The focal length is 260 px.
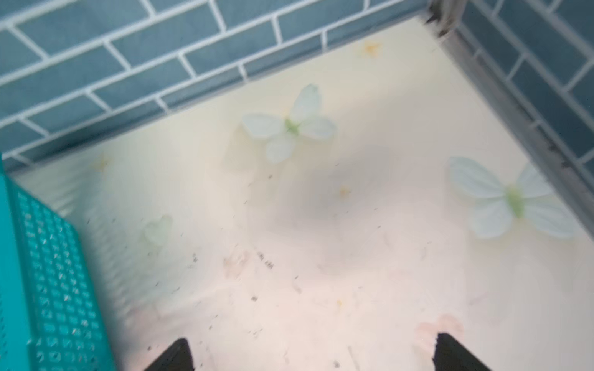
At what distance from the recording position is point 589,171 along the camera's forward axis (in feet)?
0.872

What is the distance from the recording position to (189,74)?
1.217 ft

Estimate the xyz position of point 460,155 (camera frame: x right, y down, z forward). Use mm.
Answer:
(172, -29, 267)

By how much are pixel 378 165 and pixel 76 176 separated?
1.302 ft

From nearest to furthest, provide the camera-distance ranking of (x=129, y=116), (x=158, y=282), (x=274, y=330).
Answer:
(x=274, y=330) < (x=158, y=282) < (x=129, y=116)

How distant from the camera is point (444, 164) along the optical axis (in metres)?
0.266

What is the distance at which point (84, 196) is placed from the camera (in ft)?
1.133

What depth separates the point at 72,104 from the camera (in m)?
0.369

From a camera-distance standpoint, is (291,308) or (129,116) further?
(129,116)

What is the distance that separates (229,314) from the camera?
24.7cm

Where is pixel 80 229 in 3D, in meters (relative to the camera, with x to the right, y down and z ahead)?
(-0.264, 0.051, 0.325)

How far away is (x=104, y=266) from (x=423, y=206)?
13.88 inches

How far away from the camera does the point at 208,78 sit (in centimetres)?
38.1

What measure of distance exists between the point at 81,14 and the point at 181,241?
0.248 meters

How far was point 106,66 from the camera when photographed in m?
0.339

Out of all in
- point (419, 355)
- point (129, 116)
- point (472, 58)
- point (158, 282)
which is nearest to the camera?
point (419, 355)

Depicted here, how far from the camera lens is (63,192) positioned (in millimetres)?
356

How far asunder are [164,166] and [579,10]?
1.504 feet

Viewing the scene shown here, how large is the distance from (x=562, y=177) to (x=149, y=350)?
467 mm

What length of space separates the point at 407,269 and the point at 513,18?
0.303 meters

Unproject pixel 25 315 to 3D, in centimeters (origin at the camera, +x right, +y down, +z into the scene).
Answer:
(-17.5, 7.9, 17.0)

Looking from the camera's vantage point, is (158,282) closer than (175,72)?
Yes

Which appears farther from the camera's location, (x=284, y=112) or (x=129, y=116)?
(x=129, y=116)
